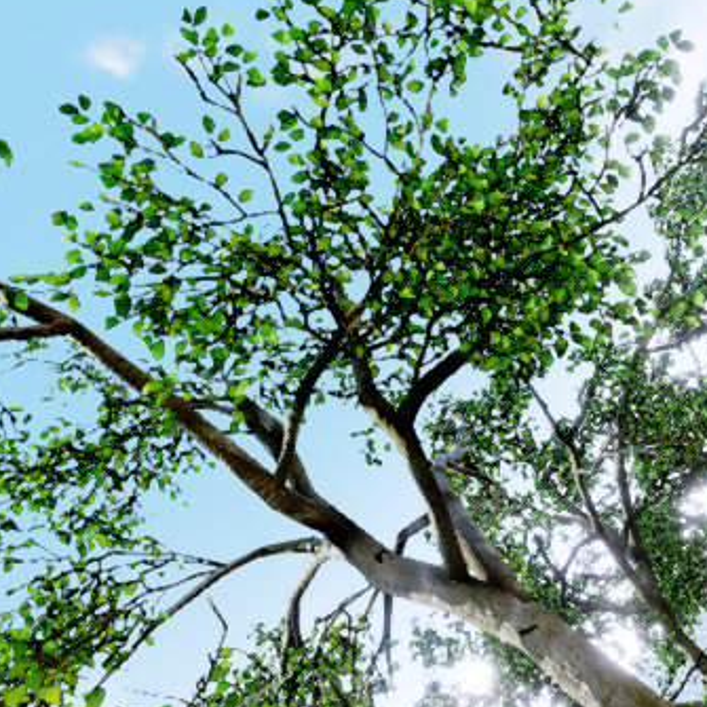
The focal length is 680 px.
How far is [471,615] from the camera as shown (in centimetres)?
563

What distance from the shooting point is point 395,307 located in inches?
257

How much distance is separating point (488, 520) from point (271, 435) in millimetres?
5659

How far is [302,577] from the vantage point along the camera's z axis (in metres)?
10.3

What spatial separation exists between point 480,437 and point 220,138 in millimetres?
9091

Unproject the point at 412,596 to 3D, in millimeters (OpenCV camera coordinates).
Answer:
(585, 2128, 6167)

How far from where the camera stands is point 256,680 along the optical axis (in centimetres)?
1405

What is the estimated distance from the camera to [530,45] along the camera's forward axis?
17.8ft

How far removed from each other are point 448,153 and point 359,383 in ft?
6.92

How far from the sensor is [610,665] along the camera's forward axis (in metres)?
4.94

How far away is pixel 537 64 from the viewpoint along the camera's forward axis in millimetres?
5615

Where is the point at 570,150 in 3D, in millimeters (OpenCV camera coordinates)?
(2634, -2459, 7635)

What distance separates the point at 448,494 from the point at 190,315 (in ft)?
12.2

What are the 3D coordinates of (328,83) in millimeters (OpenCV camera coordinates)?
(-138, -1842, 4532)

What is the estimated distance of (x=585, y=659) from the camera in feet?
16.2

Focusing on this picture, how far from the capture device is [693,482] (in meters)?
14.6

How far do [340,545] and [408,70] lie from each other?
14.6 ft

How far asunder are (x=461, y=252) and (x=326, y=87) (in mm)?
1649
